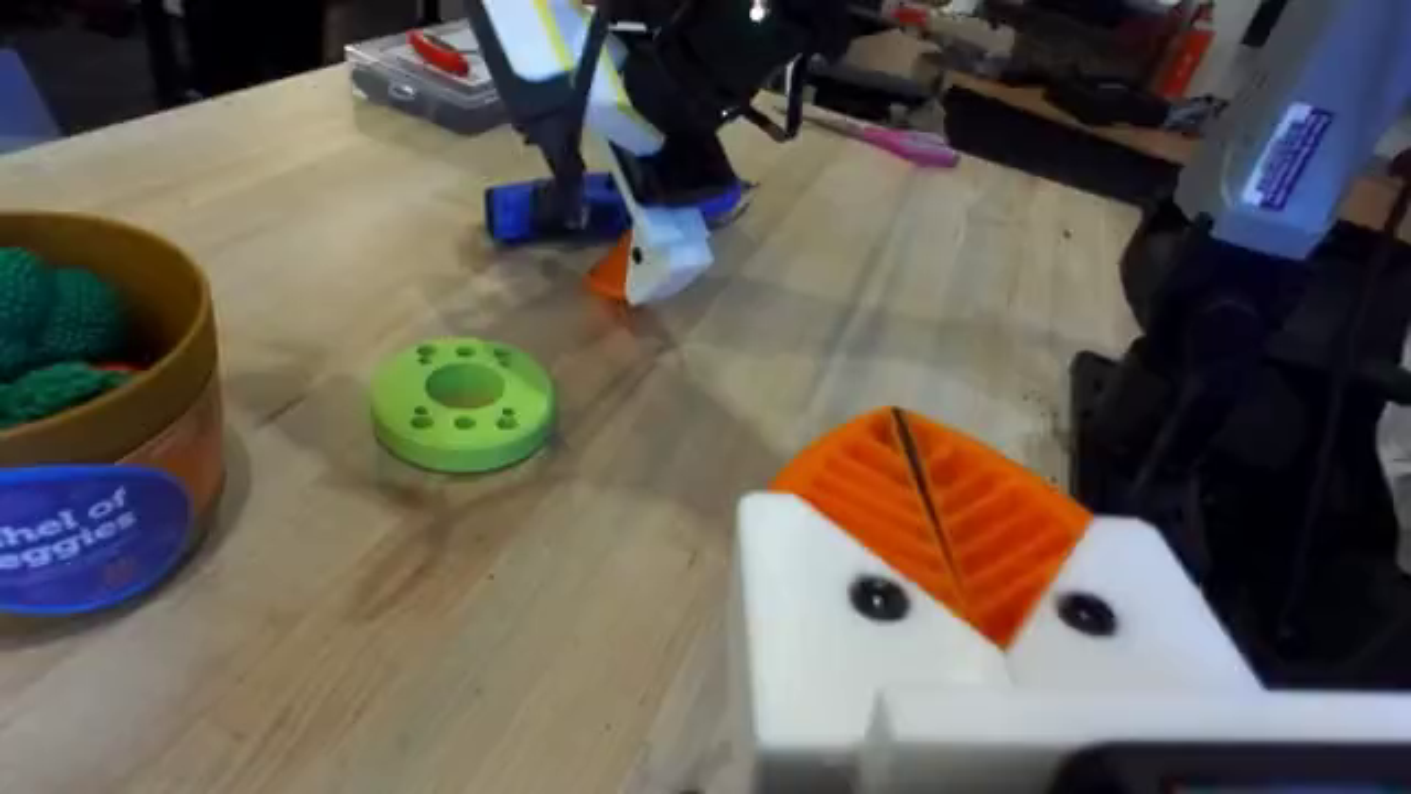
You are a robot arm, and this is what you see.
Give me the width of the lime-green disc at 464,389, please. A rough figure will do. Somewhere near 0.08 m.
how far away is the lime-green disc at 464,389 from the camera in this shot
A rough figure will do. Close to 0.41 m.
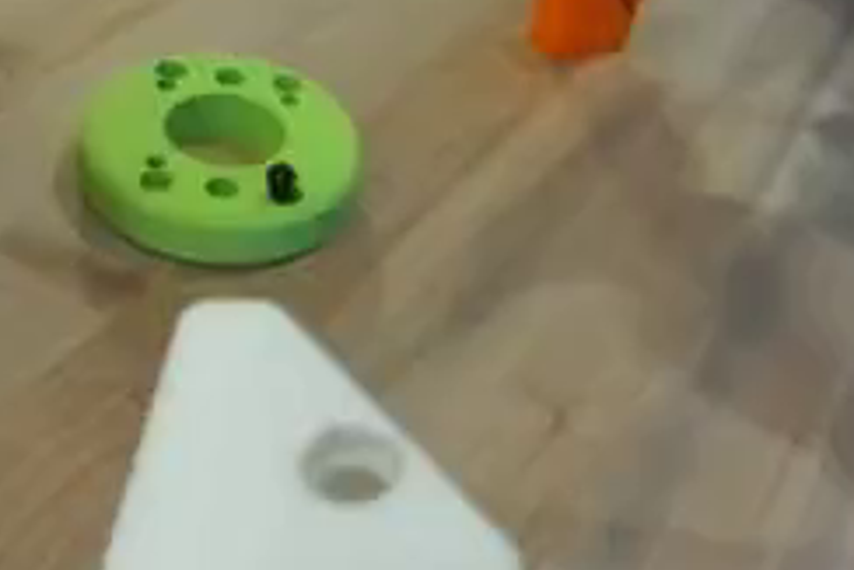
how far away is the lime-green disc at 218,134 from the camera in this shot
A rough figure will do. Close to 0.42 m.
